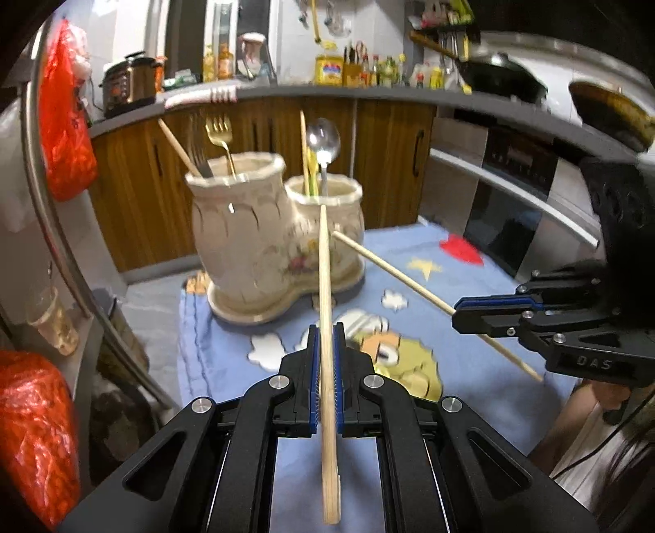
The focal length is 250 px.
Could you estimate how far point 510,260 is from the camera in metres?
0.491

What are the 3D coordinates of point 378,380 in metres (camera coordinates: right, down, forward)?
(0.017, 0.037, 0.079)

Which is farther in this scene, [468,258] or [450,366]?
[468,258]

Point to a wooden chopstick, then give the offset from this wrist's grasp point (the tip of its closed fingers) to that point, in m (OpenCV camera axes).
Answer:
[324,267], offset (-0.002, -0.037, 0.025)

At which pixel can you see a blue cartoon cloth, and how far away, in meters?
[471, 361], 0.214 meters

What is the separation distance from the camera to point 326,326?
0.121 meters

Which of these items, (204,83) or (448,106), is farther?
(204,83)

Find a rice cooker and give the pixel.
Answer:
(129,79)

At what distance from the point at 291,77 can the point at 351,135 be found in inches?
22.07

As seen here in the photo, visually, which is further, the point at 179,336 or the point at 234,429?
the point at 179,336

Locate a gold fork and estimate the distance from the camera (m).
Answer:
(219, 130), 0.204 m

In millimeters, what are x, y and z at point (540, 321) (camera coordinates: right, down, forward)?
(113, 27, 97)

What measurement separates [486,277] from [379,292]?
6.99 inches

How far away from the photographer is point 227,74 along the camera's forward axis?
1043 millimetres

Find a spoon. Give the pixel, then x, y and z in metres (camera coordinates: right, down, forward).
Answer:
(324, 136), at (-0.004, -0.153, 0.259)

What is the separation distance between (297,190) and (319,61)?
1.324m

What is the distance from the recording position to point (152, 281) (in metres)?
1.032

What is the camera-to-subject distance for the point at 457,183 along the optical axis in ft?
1.913

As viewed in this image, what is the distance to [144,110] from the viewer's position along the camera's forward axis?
58.9 centimetres

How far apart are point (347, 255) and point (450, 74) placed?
133.5cm

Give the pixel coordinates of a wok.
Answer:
[504,73]

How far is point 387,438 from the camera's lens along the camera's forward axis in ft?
0.185

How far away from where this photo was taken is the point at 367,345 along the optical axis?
0.778 feet
